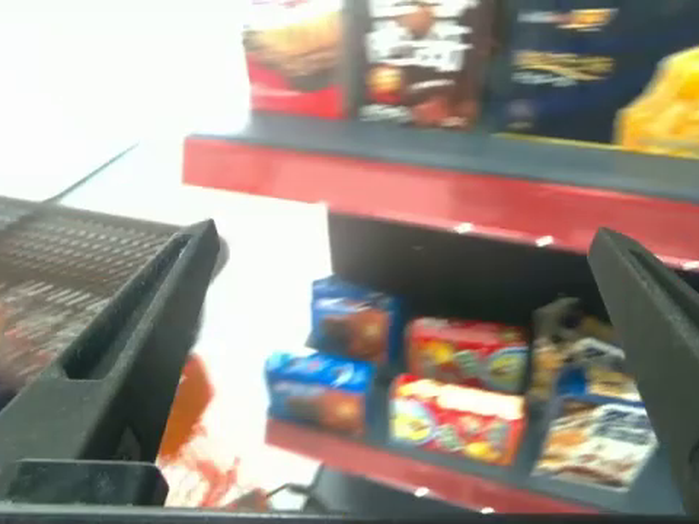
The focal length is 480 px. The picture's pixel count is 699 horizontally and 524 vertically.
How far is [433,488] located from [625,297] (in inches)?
21.77

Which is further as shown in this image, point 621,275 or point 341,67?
point 341,67

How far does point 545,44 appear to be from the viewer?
1.077 feet

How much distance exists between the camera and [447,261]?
26.65 inches

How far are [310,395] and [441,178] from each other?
0.383 metres

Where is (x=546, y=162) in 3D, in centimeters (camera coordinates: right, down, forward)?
(14.3, -7.2, 34.3)

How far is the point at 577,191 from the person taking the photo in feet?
1.034

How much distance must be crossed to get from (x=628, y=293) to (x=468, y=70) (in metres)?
0.290

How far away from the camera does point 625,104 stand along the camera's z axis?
0.333 meters

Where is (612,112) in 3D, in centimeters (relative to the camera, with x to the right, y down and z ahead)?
(18.9, -10.7, 34.0)

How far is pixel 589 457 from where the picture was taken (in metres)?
0.535

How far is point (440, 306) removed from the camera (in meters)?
0.677

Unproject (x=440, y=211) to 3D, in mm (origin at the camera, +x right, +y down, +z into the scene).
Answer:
(66, -36, 347)

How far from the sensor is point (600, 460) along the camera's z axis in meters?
0.533

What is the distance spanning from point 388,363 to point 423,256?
0.162 meters

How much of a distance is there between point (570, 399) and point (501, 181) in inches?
11.58

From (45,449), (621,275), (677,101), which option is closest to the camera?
(45,449)

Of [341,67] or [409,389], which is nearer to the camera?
[341,67]

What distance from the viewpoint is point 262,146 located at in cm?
37.6

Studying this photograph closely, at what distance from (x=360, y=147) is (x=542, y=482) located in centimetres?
46.7

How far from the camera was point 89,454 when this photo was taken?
70 millimetres

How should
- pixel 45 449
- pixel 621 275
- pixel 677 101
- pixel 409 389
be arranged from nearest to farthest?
1. pixel 45 449
2. pixel 621 275
3. pixel 677 101
4. pixel 409 389

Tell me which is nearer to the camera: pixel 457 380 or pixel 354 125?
pixel 354 125
